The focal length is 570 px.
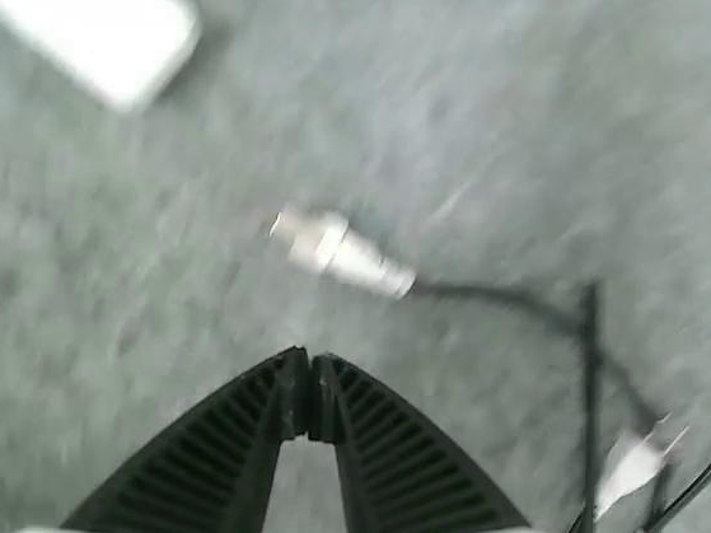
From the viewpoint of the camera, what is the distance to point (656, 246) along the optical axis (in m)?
0.22

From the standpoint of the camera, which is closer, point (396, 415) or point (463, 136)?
point (396, 415)

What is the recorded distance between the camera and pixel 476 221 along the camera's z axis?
200mm

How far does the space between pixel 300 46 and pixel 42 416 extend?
0.14 m

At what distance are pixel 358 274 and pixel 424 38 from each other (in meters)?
0.08

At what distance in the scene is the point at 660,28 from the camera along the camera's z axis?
19.9cm

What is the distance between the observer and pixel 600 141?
0.20m

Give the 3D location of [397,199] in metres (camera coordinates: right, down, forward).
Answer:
(0.014, -0.023, 0.192)

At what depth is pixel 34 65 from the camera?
0.533 ft

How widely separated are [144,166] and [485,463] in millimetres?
166

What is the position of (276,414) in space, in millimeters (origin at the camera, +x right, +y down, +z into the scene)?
(-15, 29, 110)

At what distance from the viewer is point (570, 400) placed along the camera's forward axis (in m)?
0.23

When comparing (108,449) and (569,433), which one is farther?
(569,433)

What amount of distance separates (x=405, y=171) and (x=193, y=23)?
0.256ft

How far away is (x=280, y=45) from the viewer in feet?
0.57

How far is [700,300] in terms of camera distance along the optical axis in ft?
0.75

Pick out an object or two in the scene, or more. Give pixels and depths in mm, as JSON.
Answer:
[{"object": "white outlet socket", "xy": [85, 26], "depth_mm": 143}, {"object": "plug", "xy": [341, 252], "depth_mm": 193}]

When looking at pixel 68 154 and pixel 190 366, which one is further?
pixel 190 366
